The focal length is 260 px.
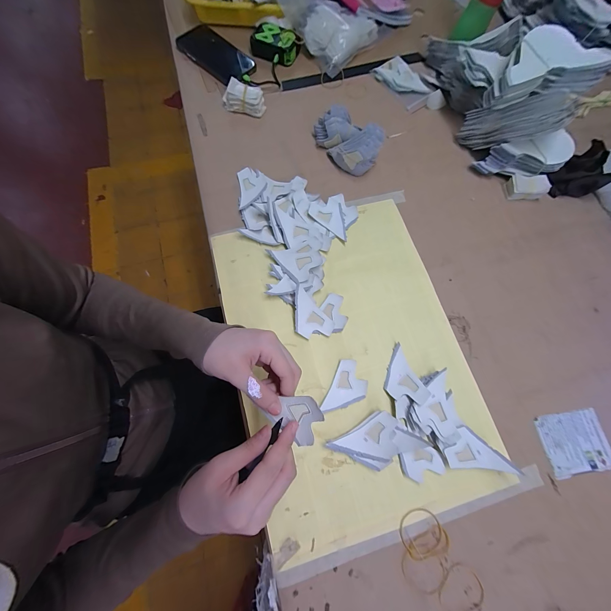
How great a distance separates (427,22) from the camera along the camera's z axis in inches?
22.52

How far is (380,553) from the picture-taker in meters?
0.30

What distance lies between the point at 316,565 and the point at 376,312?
314 millimetres

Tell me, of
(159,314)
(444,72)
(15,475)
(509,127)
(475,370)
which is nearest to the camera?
(15,475)

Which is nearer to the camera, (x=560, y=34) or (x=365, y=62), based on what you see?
(x=560, y=34)

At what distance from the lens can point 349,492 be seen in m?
0.32

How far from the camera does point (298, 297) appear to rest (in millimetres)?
368

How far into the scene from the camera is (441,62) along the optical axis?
1.694ft

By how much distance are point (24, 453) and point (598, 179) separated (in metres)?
0.78

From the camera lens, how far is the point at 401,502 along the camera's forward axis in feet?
1.03

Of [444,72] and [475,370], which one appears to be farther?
[444,72]

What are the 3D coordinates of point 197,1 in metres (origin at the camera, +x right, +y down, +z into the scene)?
(-0.210, -0.591, 0.503)

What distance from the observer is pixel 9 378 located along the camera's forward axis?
0.633 feet

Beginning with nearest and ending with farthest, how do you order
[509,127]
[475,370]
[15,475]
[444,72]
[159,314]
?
[15,475], [159,314], [475,370], [509,127], [444,72]

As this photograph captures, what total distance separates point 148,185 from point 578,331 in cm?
153.1

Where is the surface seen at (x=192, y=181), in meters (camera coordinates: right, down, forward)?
(-0.515, -0.561, 1.175)

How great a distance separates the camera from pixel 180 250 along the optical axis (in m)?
1.23

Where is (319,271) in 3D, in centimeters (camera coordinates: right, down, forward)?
(2.1, -5.0, 38.4)

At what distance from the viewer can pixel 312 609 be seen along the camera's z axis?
0.28 m

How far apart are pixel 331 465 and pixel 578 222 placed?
564 mm

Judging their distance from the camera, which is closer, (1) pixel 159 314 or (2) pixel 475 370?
(1) pixel 159 314

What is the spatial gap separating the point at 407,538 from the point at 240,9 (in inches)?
35.83

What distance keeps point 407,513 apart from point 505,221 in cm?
46.4
